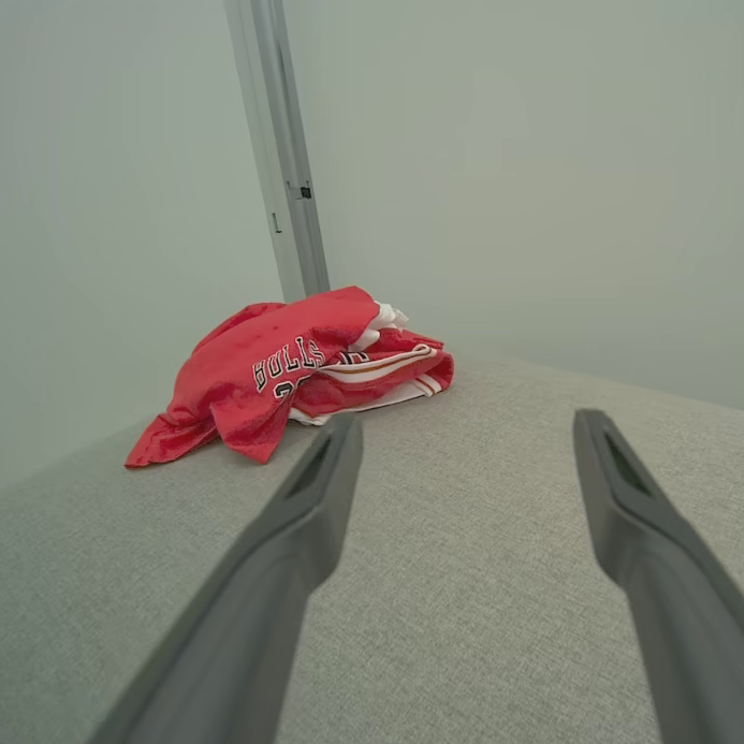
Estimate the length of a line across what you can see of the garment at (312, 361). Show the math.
True size ≈ 24.1 cm
Edge pixels: (147, 428), (405, 325)
Size in the image = √((405 − 147)² + (428 − 325)²) = 278 px
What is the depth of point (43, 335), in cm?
71.3
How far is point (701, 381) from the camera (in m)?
0.731
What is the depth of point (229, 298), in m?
0.932
